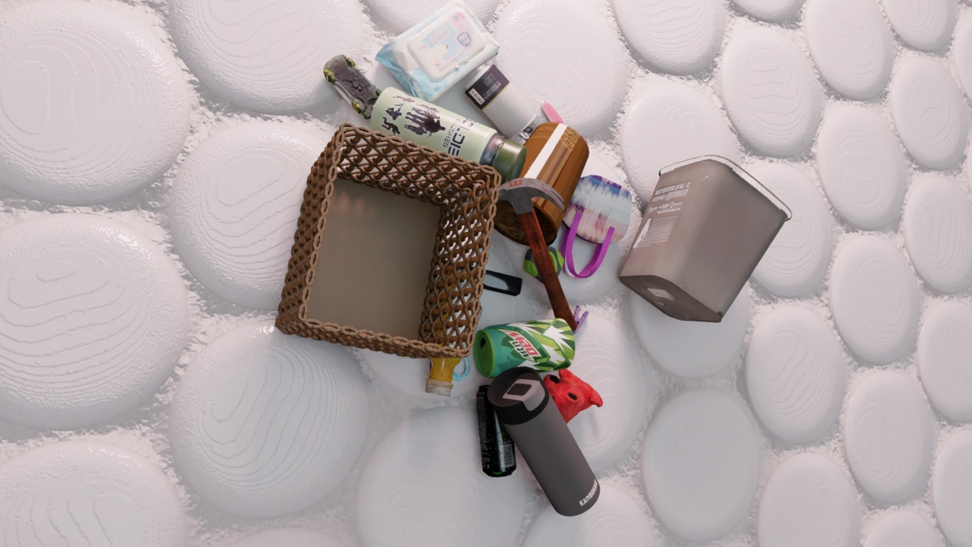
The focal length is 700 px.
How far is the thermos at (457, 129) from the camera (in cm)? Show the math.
Opposite edges: (373, 104), (523, 166)
True span parallel to the image plane: about 24.0 cm
Span in the image = sqrt((523 - 373)^2 + (166 - 104)^2) = 162 px
Distance = focal length * true span / span in the image = 700 * 24.0 / 162 = 103.7 cm
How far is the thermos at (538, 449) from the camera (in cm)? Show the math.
Opposite edges: (505, 370), (587, 510)
True span parallel to the image plane: about 24.5 cm
Span in the image = sqrt((587 - 505)^2 + (510 - 370)^2) = 162 px
Distance = focal length * true span / span in the image = 700 * 24.5 / 162 = 105.9 cm
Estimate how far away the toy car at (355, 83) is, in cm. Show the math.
Opposite edges: (328, 61), (372, 110)
True span parallel to the image plane: about 10.0 cm
Span in the image = sqrt((372 - 328)^2 + (110 - 61)^2) = 66 px
Distance = focal length * true span / span in the image = 700 * 10.0 / 66 = 106.1 cm
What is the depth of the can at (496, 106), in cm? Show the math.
Opposite edges: (474, 72), (529, 133)
True span parallel to the image plane: about 13.4 cm
Span in the image = sqrt((529 - 474)^2 + (133 - 72)^2) = 82 px
Distance = focal length * true span / span in the image = 700 * 13.4 / 82 = 114.4 cm
